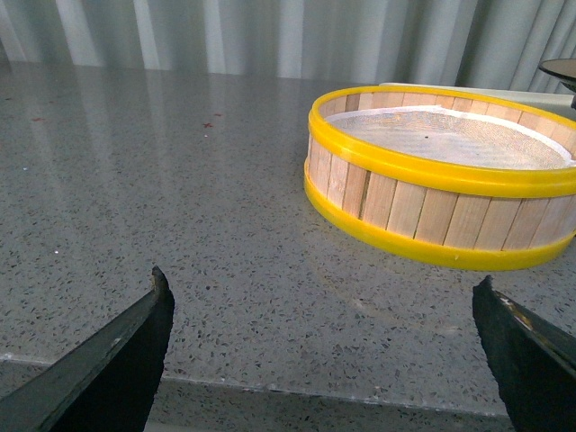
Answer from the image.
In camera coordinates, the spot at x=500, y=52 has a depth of 68 cm.
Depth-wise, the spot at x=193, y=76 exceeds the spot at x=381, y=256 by 53 cm.
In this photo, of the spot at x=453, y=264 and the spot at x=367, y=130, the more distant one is the spot at x=367, y=130.
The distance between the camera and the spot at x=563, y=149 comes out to 30 cm.
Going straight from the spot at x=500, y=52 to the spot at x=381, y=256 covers 66 cm.
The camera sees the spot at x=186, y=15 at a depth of 72 cm.
